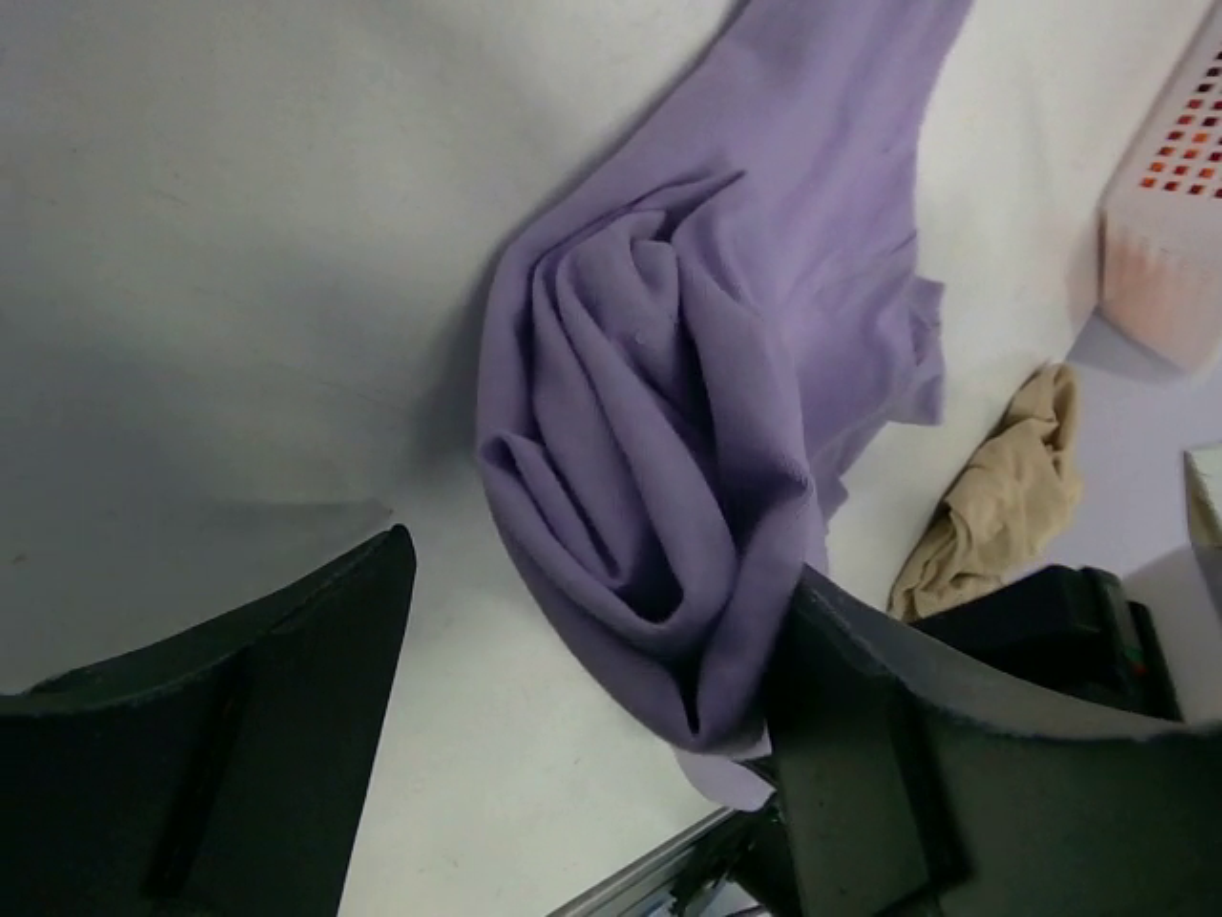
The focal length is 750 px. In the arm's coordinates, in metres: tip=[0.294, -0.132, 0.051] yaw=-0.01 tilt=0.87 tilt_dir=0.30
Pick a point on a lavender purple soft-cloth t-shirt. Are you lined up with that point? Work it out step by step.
Lavender purple soft-cloth t-shirt: at (711, 325)
Spot straight below the gripper: (457, 472)
Error right in the picture ≈ 0.034 m
Error up in the picture ≈ 0.039 m
Picture right, in the arm's axes = (cos(yaw), sin(yaw)) = (cos(-0.01), sin(-0.01)) = (1.000, -0.010)
Picture up, in the arm's axes = (-sin(yaw), cos(yaw)) = (0.010, 1.000)
Move = error right × picture right + error up × picture up = 0.034 × (1.000, -0.010) + 0.039 × (0.010, 1.000) = (0.034, 0.039) m
Target = tip + move = (0.294, -0.132) + (0.034, 0.039) = (0.328, -0.093) m
Length of the move = √(0.034² + 0.039²) = 0.052 m
Lined up (within 0.02 m)? 0.052 ≥ 0.02, so no
